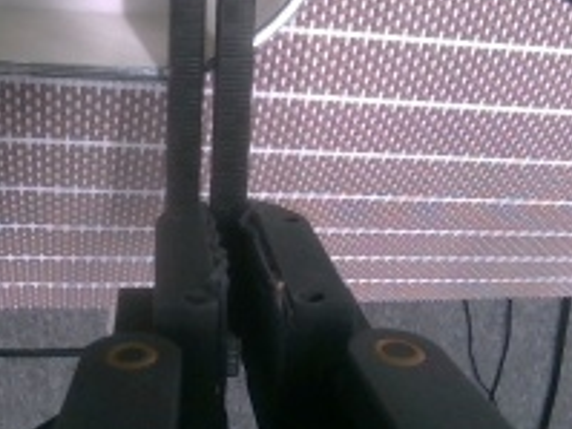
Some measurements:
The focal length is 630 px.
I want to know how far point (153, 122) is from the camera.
I'd estimate 11.7 cm.
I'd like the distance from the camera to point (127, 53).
Approximately 10.2 cm.
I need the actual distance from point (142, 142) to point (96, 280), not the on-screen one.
Straight line: 4.9 cm.
